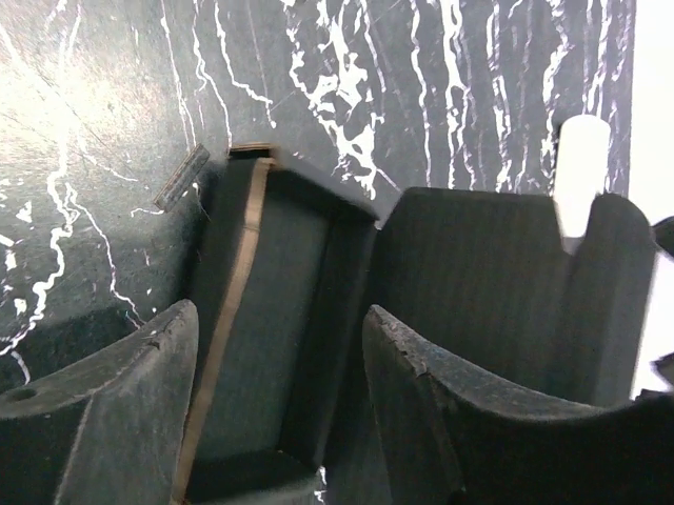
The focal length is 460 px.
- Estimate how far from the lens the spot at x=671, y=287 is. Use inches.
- about 25in
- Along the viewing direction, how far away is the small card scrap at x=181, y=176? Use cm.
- about 17cm
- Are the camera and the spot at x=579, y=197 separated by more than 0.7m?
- no
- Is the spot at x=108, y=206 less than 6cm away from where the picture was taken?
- no
